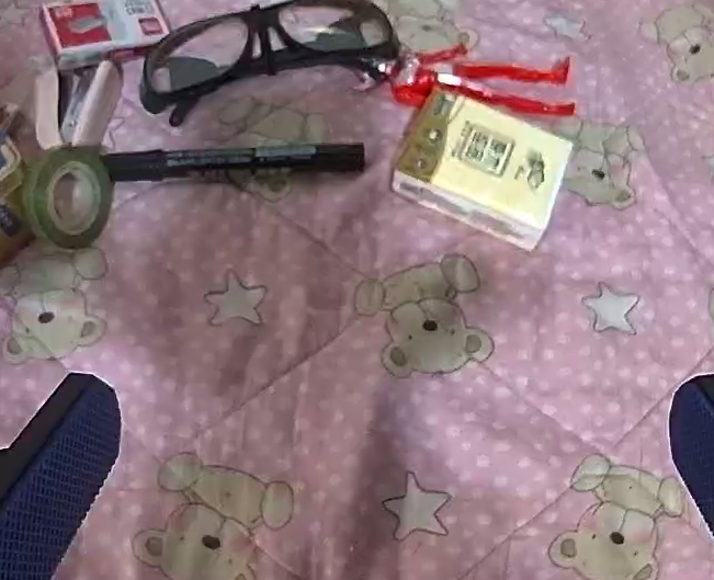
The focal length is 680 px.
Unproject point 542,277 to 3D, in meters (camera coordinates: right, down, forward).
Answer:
(0.087, -0.005, 0.311)

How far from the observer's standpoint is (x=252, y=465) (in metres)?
0.274

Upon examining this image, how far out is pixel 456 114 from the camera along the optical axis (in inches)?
12.44

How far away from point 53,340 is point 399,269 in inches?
6.49

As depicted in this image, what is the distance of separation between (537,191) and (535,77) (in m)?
0.092

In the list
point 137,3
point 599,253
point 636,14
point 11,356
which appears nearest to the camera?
point 11,356

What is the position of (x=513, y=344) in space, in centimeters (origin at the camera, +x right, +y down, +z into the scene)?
(7.0, 2.5, 29.7)

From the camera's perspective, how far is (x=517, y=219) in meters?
0.303

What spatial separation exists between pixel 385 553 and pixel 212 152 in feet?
0.658

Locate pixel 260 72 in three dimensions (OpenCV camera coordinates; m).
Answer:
(-0.054, -0.117, 0.353)

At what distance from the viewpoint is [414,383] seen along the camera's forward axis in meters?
0.289

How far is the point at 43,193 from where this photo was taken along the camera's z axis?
281 mm

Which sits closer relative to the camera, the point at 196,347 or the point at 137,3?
the point at 196,347

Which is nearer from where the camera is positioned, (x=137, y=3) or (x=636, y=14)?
(x=137, y=3)

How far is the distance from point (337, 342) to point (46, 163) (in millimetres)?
154

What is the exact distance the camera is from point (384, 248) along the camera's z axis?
316mm

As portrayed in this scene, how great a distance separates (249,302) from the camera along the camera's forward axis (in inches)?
11.91

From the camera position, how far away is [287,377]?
0.289 m

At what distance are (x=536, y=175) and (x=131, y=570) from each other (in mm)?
252

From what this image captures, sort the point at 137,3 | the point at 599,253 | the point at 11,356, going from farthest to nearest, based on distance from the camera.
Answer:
the point at 137,3, the point at 599,253, the point at 11,356

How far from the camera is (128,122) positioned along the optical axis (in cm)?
34.0

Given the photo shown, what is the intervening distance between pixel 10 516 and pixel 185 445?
8.05 inches

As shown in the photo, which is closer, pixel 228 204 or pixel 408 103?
pixel 228 204
